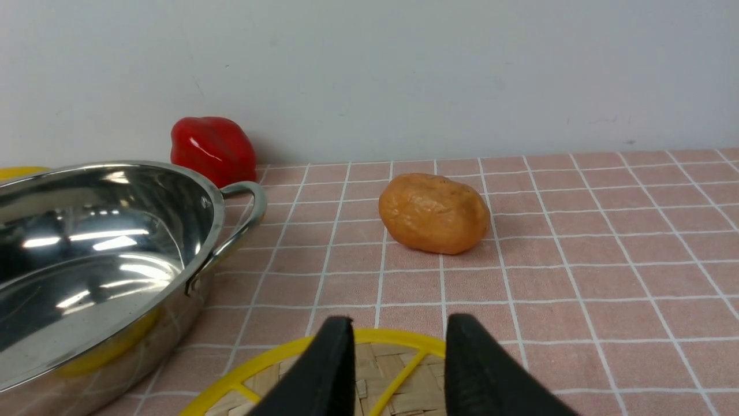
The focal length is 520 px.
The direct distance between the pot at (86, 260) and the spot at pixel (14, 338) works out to 3.1 in.
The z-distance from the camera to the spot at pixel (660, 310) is 13.7 in.
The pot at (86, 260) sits 17.2 in from the camera.
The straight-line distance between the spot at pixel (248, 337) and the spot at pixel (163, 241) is 5.3 in.
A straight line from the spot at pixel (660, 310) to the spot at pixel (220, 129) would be 16.9 in long.
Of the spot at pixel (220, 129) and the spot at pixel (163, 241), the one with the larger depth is the spot at pixel (220, 129).
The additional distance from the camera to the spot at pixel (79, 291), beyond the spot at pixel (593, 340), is 3.3 in.
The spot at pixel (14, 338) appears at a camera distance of 15.0 in.
